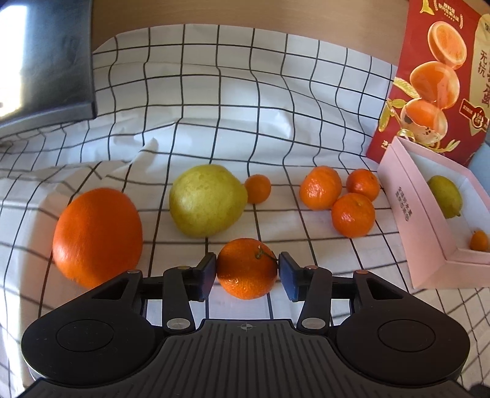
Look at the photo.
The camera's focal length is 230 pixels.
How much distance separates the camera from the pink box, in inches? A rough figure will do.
6
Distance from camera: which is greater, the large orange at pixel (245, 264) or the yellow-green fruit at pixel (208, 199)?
yellow-green fruit
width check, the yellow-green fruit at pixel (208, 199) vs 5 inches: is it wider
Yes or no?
No.
